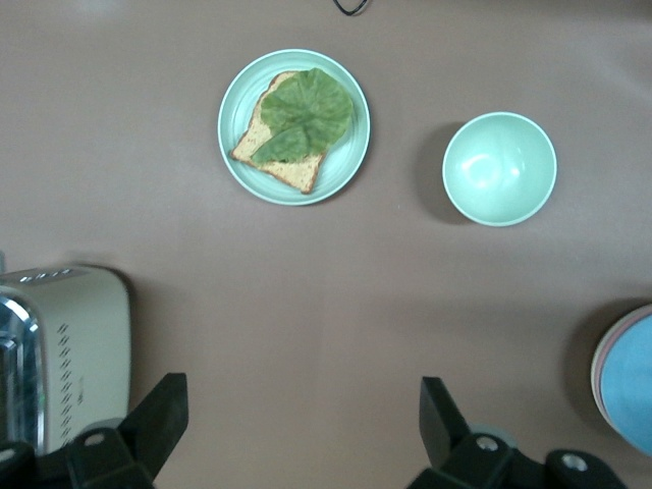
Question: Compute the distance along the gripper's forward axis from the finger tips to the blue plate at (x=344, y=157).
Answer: That'd be 37.5 cm.

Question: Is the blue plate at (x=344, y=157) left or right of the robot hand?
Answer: Looks like right.

